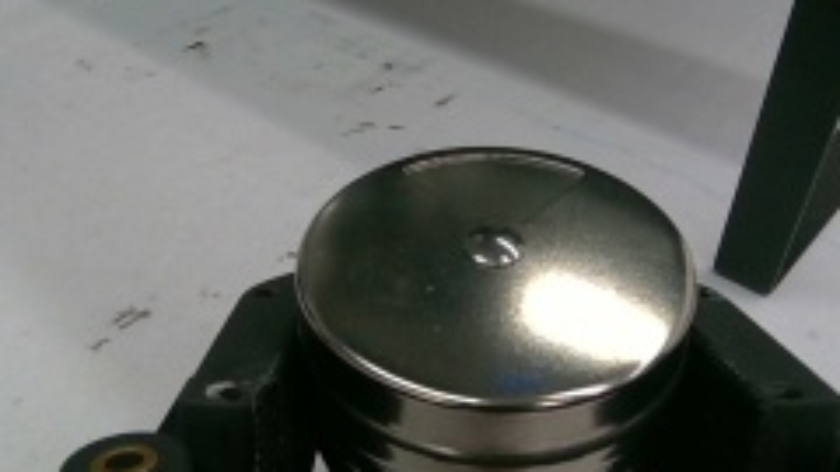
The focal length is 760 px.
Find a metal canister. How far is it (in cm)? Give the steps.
Position in the image: (495, 270)
Opposite edges: (321, 443), (655, 410)
Apparent span = √((655 − 321)² + (443 − 410)²) = 336 px
Actual span ≈ 3.0 cm
Depth = focal length × actual span ÷ apparent span = 760 × 3.0 ÷ 336 = 6.8 cm
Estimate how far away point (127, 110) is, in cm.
25.7
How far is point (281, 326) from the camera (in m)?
0.081
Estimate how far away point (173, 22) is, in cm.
30.6
